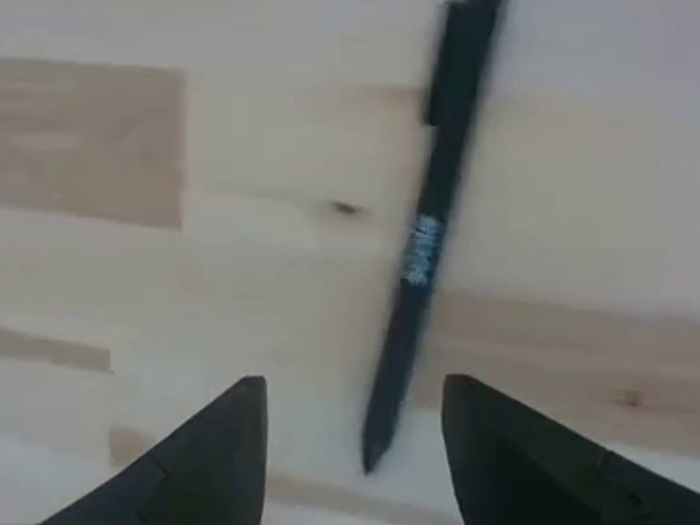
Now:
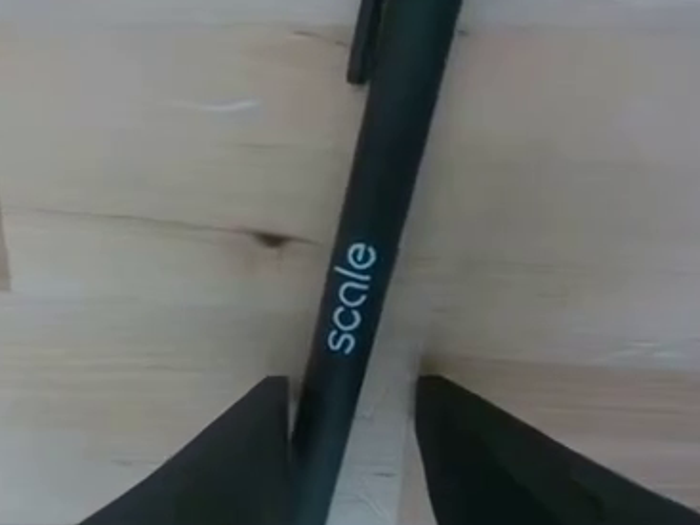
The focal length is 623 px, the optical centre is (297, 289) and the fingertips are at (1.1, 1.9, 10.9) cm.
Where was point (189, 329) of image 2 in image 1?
[292, 262]
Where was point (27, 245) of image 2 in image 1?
[197, 205]
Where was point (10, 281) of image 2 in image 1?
[182, 226]
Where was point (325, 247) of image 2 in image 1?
[393, 217]
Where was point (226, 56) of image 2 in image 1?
[341, 103]
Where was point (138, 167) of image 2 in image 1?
[275, 163]
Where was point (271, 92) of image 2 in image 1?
[366, 127]
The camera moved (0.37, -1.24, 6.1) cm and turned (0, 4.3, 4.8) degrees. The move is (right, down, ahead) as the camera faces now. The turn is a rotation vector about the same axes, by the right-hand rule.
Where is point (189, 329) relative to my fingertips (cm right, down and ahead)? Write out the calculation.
Match in image 1: (292, 262)
Lens distortion: small
With the camera's turn undone = (292, 262) rotated by (0, -4.3, -4.8) degrees = (243, 264)
Shift in y = 264 − 329 = -65 px
Pixels from centre = 264 − 289 = -25 px
Depth = (focal length × move down − pixels from centre × move ahead) / shift = (623 × (-1.24) − (-25) × 6.1) / (-65) = (-772.52 − (-152.5)) / (-65) = -620.02 / (-65) = 9.5 cm
Right of the camera = (x − centre x) × depth / focal length = (189 − 297) × 9.5 / 623 = -1.6 cm
Down from the camera = (y − centre y) × depth / focal length = (329 − 289) × 9.5 / 623 = 0.6 cm
Offset = (right, down, depth) − fingertips = (-1.6, 0.6, 9.5) − (1.1, 1.9, 10.9) = (-2.7, -1.3, -1.4) cm
Would the fingertips close on that exact spot? maybe
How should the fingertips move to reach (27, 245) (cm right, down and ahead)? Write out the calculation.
Match in image 1: (197, 205)
Lens distortion: small
With the camera's turn undone = (197, 205) rotated by (0, -4.3, -4.8) degrees = (142, 214)
Shift in x = 142 − 27 = 115 px
Pixels from centre = 142 − 297 = -155 px
Depth = (focal length × move right − pixels from centre × move ahead) / shift = (623 × 0.37 − (-155) × 6.1) / 115 = (230.51 − (-945.5)) / 115 = 1176.01 / 115 = 10.2 cm
Right of the camera = (x − centre x) × depth / focal length = (27 − 297) × 10.2 / 623 = -4.4 cm
Down from the camera = (y − centre y) × depth / focal length = (245 − 289) × 10.2 / 623 = -0.7 cm
Offset = (right, down, depth) − fingertips = (-4.4, -0.7, 10.2) − (1.1, 1.9, 10.9) = (-5.5, -2.6, -0.7) cm
Would the fingertips close on that exact spot? no
